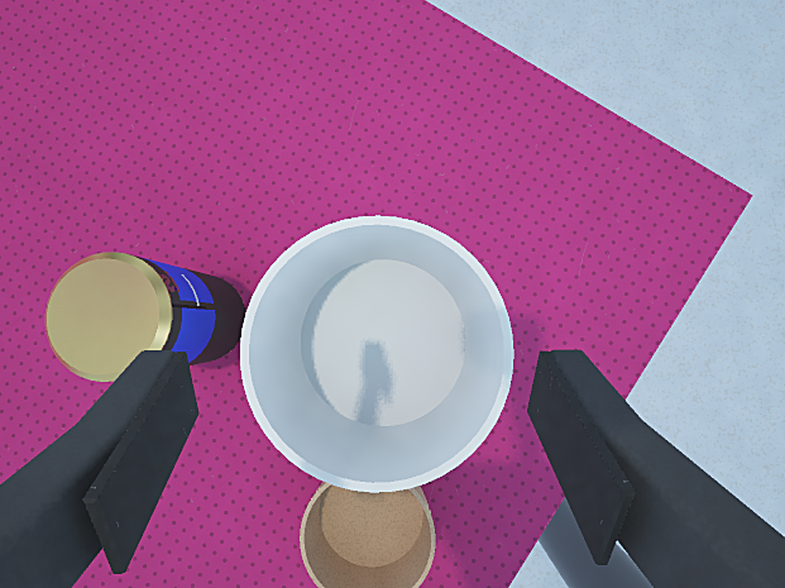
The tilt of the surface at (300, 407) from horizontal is 89°.
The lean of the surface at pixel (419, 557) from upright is 4°.
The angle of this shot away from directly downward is 4°.
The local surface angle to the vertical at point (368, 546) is 90°.
